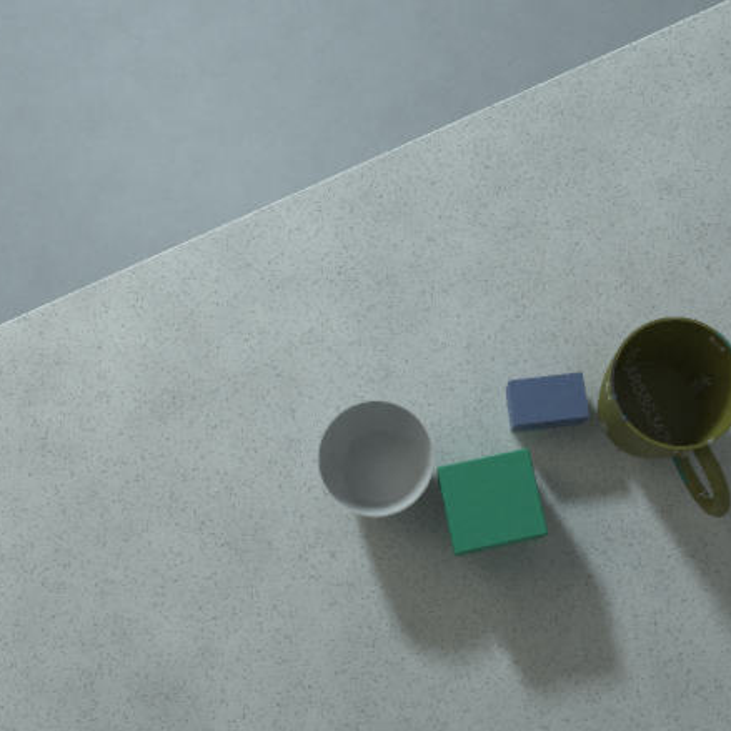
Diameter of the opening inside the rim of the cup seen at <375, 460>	7 cm
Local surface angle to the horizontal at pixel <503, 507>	0 degrees
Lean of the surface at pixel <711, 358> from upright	2 degrees
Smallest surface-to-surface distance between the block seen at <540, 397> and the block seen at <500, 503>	2 cm
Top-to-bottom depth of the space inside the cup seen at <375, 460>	5 cm
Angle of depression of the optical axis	77 degrees
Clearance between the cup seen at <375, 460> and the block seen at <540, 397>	5 cm
